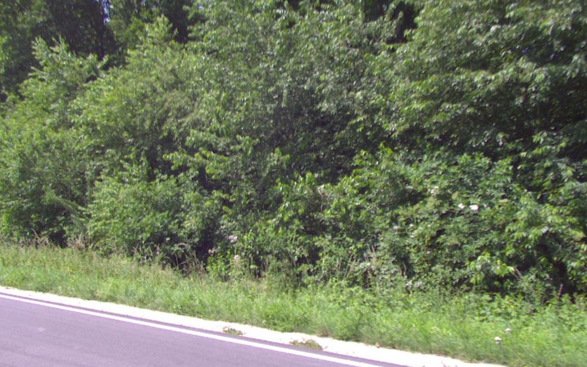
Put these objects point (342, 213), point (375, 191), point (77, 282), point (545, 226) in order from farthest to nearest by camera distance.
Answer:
point (375, 191) > point (342, 213) > point (77, 282) > point (545, 226)

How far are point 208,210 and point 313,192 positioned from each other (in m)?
2.70

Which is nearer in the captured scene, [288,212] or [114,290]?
[114,290]

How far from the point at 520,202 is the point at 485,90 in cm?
293

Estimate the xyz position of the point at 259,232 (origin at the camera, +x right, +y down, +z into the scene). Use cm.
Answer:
(-82, 114, 1263)

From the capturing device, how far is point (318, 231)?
13.0m

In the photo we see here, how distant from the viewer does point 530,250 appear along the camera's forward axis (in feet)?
30.0

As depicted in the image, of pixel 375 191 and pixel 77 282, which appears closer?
pixel 77 282

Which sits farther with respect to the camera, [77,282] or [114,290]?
[77,282]

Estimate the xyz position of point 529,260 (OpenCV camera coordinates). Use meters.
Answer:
(3.94, 1.28, 9.47)

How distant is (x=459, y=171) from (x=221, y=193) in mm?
7011

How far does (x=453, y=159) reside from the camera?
36.2ft

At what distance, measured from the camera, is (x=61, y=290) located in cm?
1029

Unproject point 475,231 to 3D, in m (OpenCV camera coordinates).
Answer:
(3.21, 0.84, 9.91)

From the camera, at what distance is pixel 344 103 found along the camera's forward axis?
13112 mm

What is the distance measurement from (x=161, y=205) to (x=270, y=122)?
147 inches

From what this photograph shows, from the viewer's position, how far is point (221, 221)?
13.9 m

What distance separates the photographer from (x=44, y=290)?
1056 centimetres

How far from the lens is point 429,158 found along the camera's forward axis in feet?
38.7

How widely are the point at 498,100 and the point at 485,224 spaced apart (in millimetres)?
3878

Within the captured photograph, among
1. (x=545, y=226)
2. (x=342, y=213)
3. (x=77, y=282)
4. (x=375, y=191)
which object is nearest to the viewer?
(x=545, y=226)

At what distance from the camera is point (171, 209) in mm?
14279

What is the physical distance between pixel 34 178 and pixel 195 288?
11.8m
